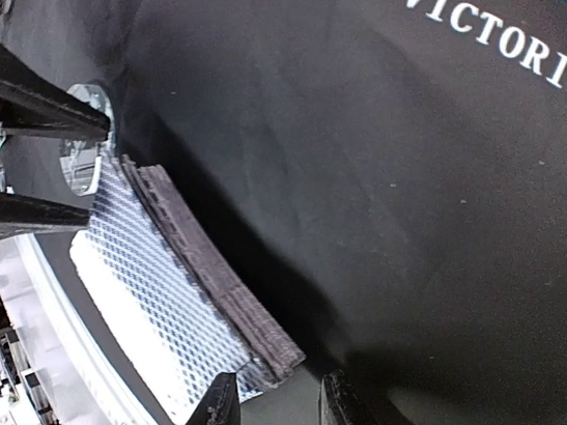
Prompt: How far away from the viewer does pixel (474, 109) sit? No need to be exact.
Response: Maybe 0.06 metres.

Prompt: How far away from the viewer does pixel (164, 158) sit? No need to be exact.
Response: Maybe 0.13 metres.

Prompt: How far away from the viewer does pixel (449, 147) sit? No need to be exact.
Response: Maybe 0.07 metres.

Prompt: How far away from the viewer does pixel (164, 311) sit? No need to be exact.
Response: Maybe 0.10 metres.

Prompt: How far away from the viewer does pixel (146, 337) sit? No need to be exact.
Response: Maybe 0.11 metres.

